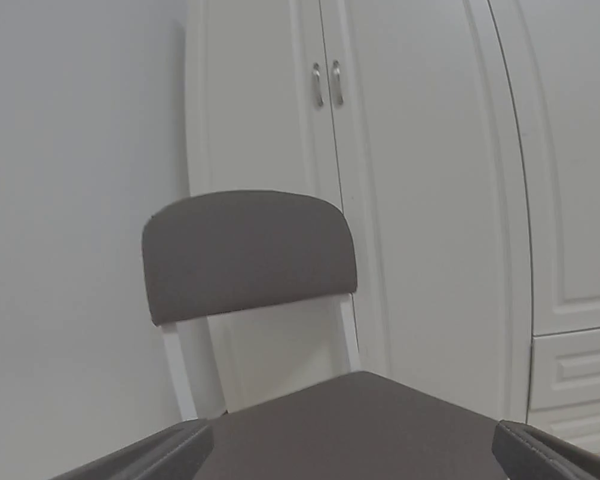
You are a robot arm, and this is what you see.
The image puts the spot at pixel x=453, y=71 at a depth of 581 millimeters.
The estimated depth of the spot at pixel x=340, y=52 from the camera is 662 millimeters.
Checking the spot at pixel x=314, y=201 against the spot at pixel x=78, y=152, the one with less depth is the spot at pixel x=314, y=201.
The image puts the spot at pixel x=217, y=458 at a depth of 343 millimeters.
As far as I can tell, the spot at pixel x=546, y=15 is 495 millimeters from the camera.
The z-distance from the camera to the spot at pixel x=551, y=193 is 520 millimeters.
